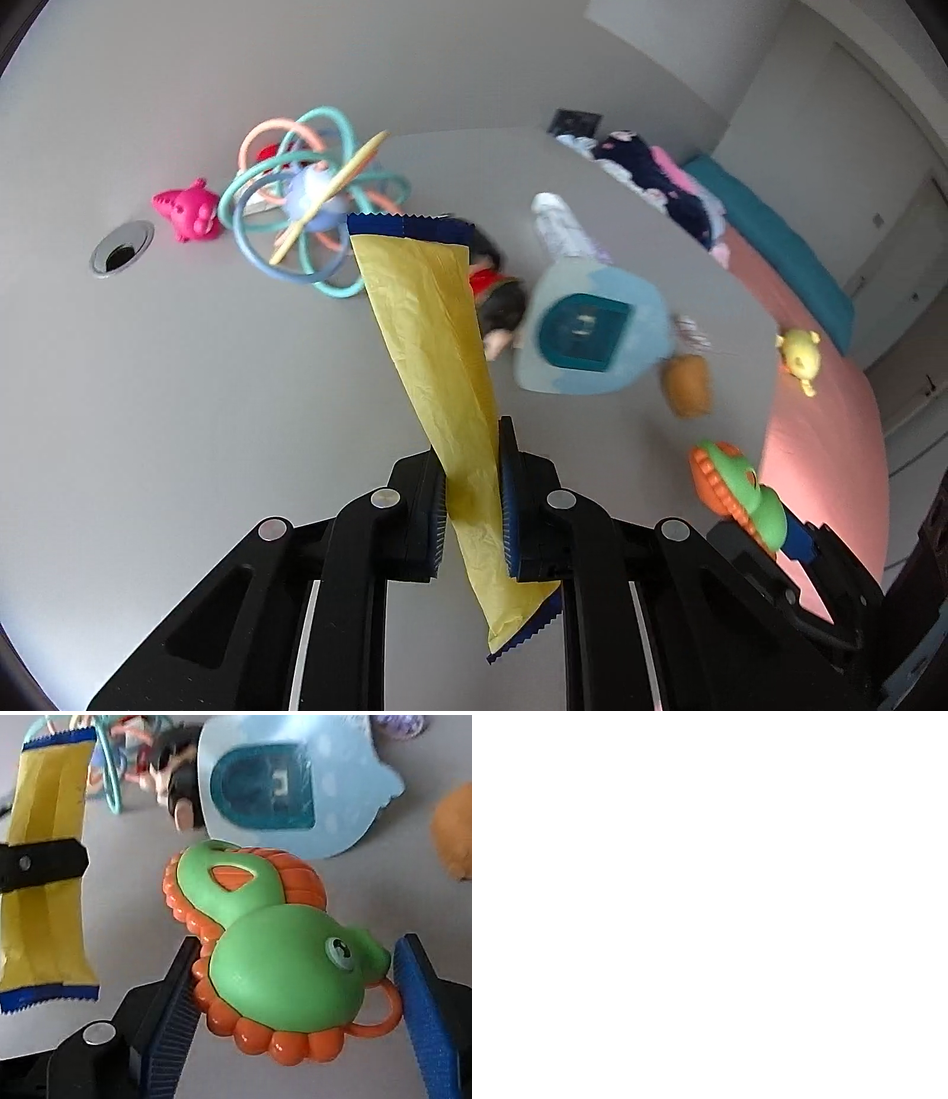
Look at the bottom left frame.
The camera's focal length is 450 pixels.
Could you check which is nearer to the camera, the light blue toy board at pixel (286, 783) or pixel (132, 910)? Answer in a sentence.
In the comparison between the light blue toy board at pixel (286, 783) and pixel (132, 910), the closer to the camera is the light blue toy board at pixel (286, 783).
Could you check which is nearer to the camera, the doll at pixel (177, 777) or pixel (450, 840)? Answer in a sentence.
In the comparison between the doll at pixel (177, 777) and pixel (450, 840), the closer to the camera is pixel (450, 840).
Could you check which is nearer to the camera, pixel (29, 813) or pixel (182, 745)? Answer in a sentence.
In the comparison between pixel (29, 813) and pixel (182, 745), the closer to the camera is pixel (29, 813).
